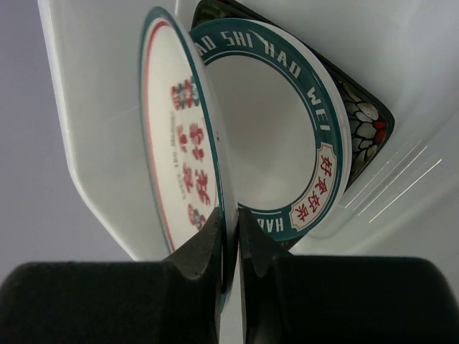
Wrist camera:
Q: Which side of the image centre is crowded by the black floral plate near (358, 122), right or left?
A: Right.
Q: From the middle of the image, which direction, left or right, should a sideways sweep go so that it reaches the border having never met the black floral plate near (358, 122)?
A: Left.
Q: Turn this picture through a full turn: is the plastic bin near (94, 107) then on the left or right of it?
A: Left.
